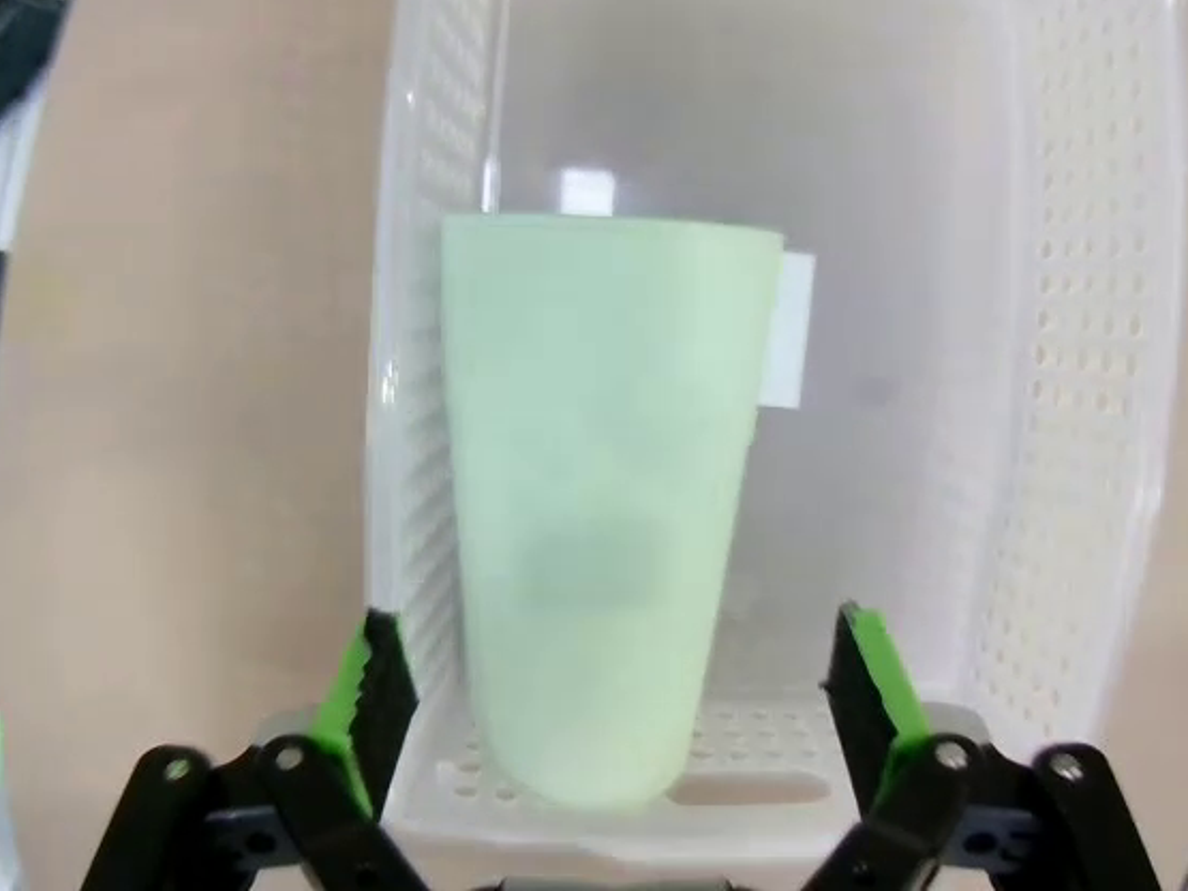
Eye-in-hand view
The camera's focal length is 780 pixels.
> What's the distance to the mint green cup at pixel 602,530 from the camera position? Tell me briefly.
The camera sees the mint green cup at pixel 602,530 at a depth of 16.9cm.
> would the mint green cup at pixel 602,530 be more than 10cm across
no
